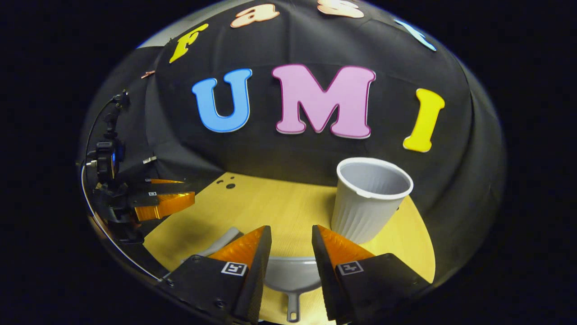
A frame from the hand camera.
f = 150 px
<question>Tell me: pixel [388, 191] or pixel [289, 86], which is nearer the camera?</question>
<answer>Pixel [388, 191].</answer>
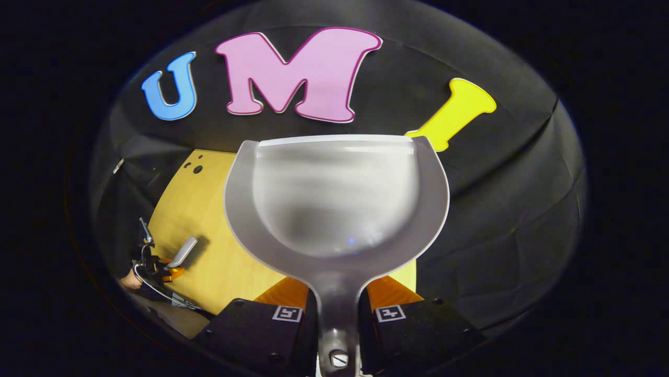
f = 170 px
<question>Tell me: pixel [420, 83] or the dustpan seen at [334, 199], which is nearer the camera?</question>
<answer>The dustpan seen at [334, 199].</answer>
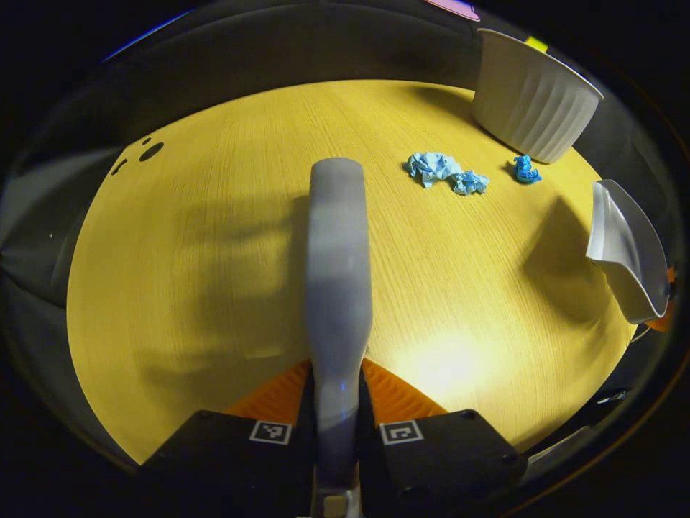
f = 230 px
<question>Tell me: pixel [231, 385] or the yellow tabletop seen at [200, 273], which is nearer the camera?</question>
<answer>Pixel [231, 385].</answer>
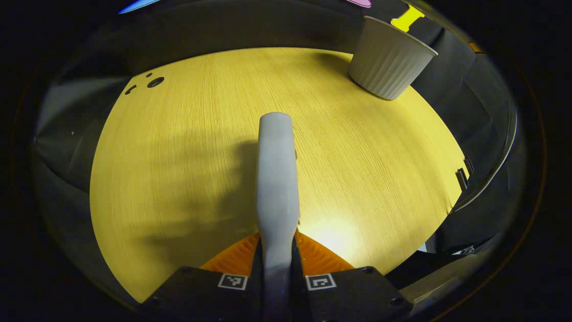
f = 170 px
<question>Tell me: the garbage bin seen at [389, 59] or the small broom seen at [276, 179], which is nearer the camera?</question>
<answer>The small broom.</answer>
